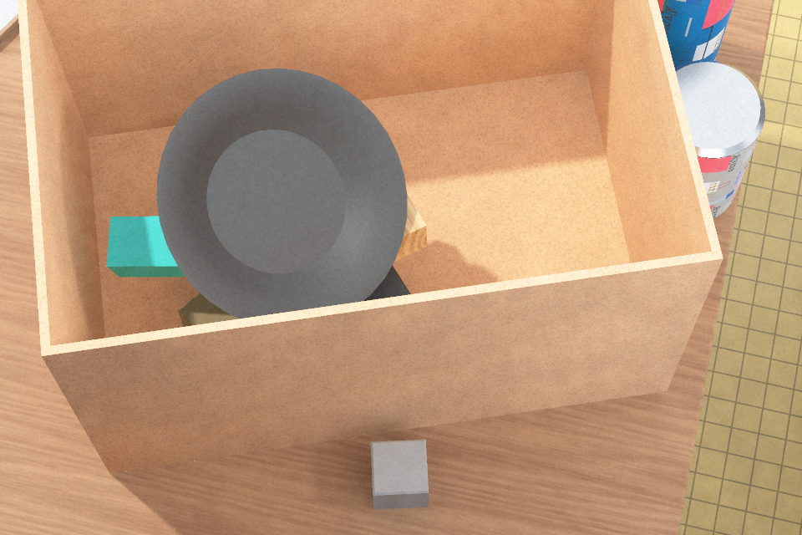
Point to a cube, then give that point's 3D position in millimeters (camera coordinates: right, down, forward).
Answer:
[399,474], at (-1, 133, 1051)

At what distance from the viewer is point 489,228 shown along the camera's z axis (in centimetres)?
115.8

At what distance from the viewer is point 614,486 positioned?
42.69 inches

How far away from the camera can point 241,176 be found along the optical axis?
1.01m

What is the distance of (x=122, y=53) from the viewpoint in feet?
3.60

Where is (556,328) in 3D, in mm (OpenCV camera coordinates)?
(93, 36, 970)

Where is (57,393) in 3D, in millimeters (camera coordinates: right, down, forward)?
(-235, 86, 1113)

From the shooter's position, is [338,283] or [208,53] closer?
[338,283]

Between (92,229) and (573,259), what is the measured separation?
13.29 inches

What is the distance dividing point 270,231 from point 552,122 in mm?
278

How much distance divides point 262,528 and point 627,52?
392 millimetres

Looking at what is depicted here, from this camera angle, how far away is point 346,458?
3.587ft

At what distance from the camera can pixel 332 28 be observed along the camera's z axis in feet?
3.63

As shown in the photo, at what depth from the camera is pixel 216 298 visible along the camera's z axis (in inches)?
38.42

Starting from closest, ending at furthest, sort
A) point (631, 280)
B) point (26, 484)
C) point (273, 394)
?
1. point (631, 280)
2. point (273, 394)
3. point (26, 484)

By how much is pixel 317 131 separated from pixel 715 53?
1.023 ft

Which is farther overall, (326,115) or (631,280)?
(326,115)

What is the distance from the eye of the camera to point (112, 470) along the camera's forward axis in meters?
1.08
